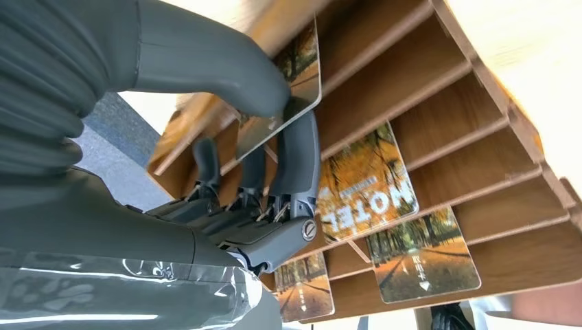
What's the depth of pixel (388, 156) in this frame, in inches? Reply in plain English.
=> From where the picture was taken, pixel (388, 156) is about 4.9 in away.
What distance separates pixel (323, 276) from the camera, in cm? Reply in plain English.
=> Seen from the camera, pixel (323, 276) lies at a depth of 18.0 cm.
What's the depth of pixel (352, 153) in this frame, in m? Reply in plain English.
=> Measured from the camera, pixel (352, 153) is 0.137 m away.
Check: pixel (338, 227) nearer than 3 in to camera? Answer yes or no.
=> No.
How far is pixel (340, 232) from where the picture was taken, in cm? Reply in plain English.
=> The estimated depth of pixel (340, 232) from the camera is 13.4 cm.
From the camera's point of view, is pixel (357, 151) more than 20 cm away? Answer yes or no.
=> No.
